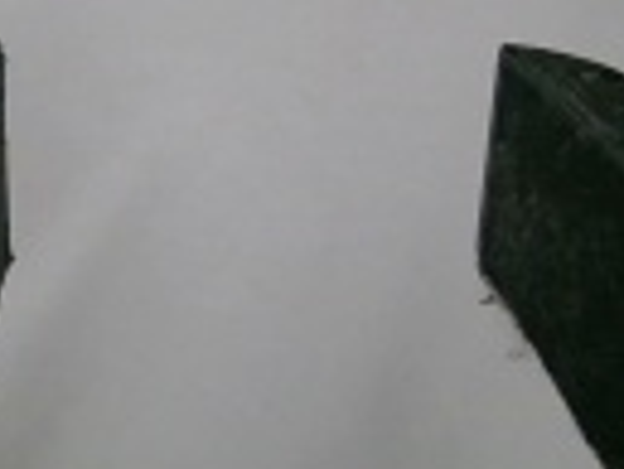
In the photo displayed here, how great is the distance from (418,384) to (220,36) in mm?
72

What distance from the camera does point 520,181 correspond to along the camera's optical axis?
105mm

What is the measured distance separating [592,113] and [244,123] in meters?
0.106

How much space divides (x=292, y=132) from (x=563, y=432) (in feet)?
0.233

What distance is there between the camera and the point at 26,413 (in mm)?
160

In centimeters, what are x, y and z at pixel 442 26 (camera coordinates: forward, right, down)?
(22.0, 2.6, -4.3)

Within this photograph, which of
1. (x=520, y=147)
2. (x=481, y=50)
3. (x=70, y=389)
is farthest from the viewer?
(x=481, y=50)

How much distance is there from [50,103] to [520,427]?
0.099 metres

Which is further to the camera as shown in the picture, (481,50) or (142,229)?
(481,50)

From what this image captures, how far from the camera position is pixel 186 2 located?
196 mm

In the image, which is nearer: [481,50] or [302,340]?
[302,340]

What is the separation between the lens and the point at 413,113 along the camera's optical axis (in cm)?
20.9

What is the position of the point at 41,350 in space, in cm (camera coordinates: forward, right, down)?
(16.4, -4.3, 1.8)

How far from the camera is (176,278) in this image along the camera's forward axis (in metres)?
0.178

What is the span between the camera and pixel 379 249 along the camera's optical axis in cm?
19.6

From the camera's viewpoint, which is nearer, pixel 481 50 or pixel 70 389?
pixel 70 389

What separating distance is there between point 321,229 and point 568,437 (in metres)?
0.056

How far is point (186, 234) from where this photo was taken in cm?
18.1

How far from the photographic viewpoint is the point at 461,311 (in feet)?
0.652

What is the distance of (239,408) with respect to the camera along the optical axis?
0.175 metres

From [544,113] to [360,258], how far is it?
97mm

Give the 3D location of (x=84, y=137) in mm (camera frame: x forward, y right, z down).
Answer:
(179, -39, -17)

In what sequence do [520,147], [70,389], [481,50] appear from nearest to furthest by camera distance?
[520,147] < [70,389] < [481,50]
